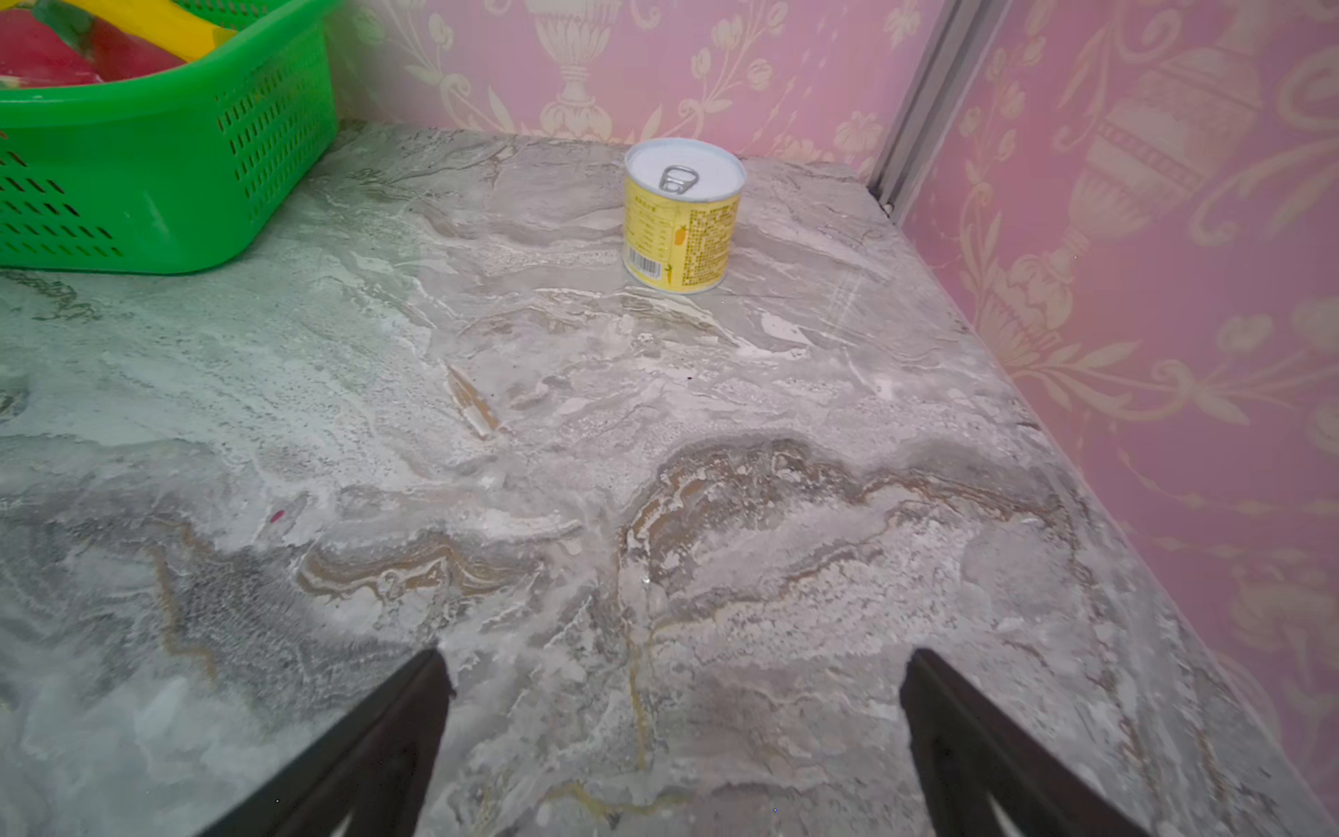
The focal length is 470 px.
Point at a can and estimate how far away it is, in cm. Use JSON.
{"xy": [685, 216], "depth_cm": 27.2}
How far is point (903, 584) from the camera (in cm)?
20.2
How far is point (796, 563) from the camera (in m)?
0.202
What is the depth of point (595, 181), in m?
0.392
